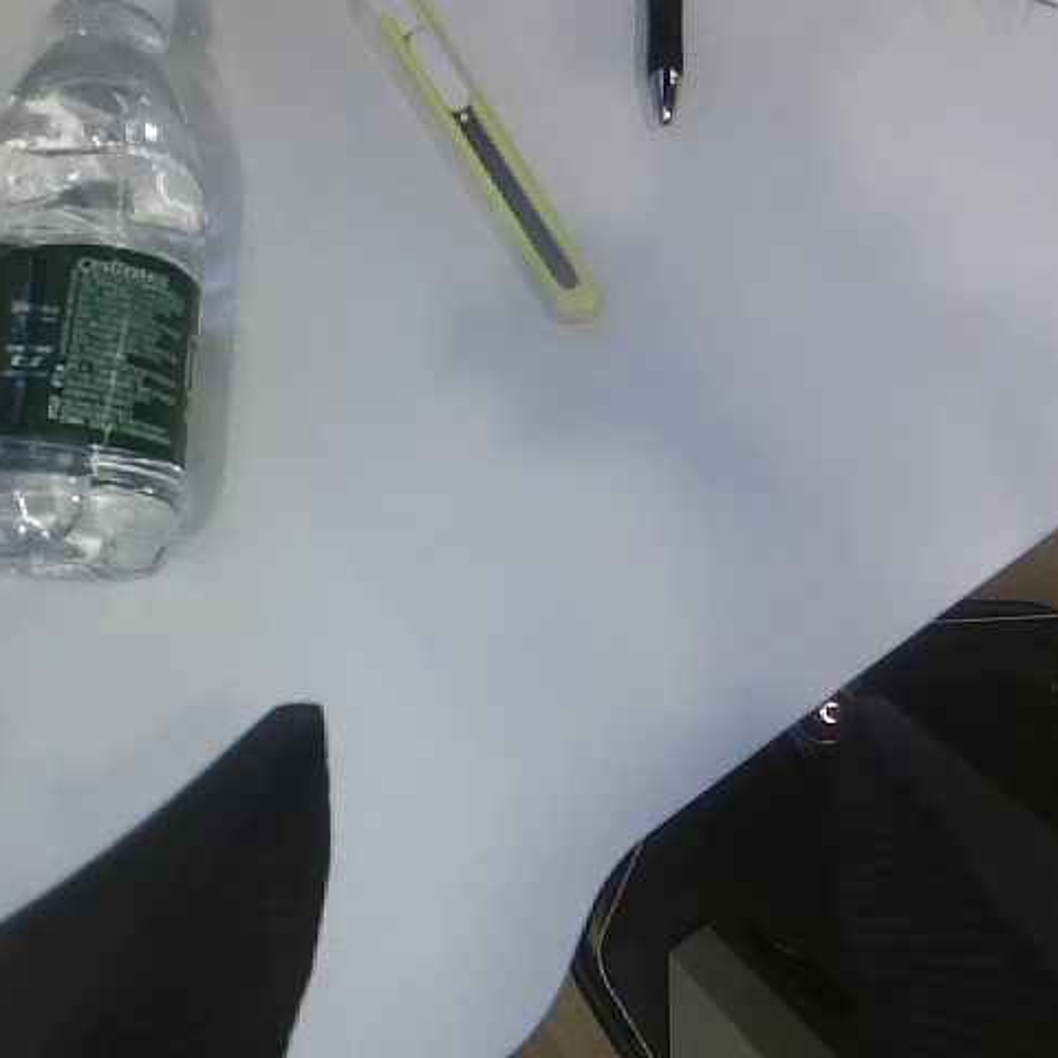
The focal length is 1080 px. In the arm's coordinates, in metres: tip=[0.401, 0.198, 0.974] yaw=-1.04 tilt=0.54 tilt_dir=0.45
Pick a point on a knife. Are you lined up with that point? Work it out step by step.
Knife: at (492, 166)
Where the gripper would land: (534, 719)
Offset right in the image ≈ -0.017 m
Offset up in the image ≈ 0.171 m
Image right, in the arm's axes = (cos(yaw), sin(yaw)) = (cos(-1.04), sin(-1.04)) = (0.506, -0.862)
Image up, in the arm's axes = (-sin(yaw), cos(yaw)) = (0.862, 0.506)
Move = offset right × image right + offset up × image up = -0.017 × (0.506, -0.862) + 0.171 × (0.862, 0.506) = (0.139, 0.101) m
Goal = tip + move = (0.401, 0.198) + (0.139, 0.101) = (0.540, 0.299) m
Length of the move = √(0.139² + 0.101²) = 0.172 m
Lined up (within 0.02 m)? 0.172 ≥ 0.02, so no
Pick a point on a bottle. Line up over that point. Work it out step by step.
Bottle: at (73, 331)
Where the gripper would land: (534, 719)
Offset right in the image ≈ -0.119 m
Offset up in the image ≈ 0.096 m
Image right, in the arm's axes = (cos(yaw), sin(yaw)) = (cos(-1.04), sin(-1.04)) = (0.506, -0.862)
Image up, in the arm's axes = (-sin(yaw), cos(yaw)) = (0.862, 0.506)
Move = offset right × image right + offset up × image up = -0.119 × (0.506, -0.862) + 0.096 × (0.862, 0.506) = (0.023, 0.151) m
Goal = tip + move = (0.401, 0.198) + (0.023, 0.151) = (0.424, 0.349) m
Length of the move = √(0.023² + 0.151²) = 0.153 m
Lined up already (within 0.02 m)? 0.153 ≥ 0.02, so no
